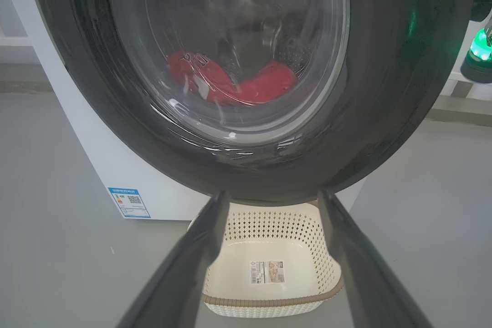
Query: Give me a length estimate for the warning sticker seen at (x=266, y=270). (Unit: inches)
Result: 3.0
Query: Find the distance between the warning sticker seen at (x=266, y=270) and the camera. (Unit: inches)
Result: 19.8
